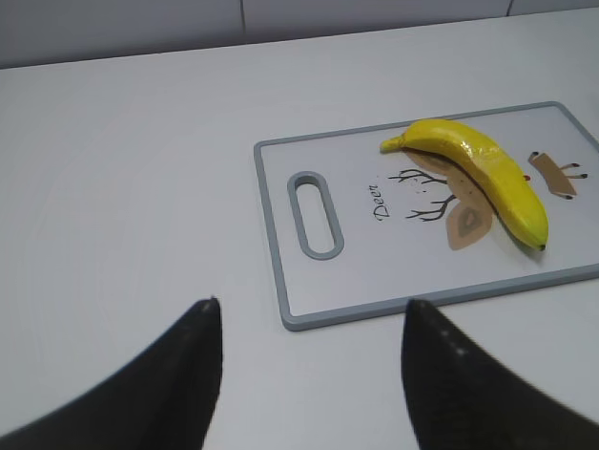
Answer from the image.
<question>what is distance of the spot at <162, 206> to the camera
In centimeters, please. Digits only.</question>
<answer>47.6</answer>
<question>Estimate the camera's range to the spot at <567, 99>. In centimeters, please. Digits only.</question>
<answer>55.2</answer>
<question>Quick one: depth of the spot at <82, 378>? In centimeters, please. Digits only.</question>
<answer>36.6</answer>
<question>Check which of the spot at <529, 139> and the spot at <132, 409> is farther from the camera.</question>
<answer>spot at <529, 139></answer>
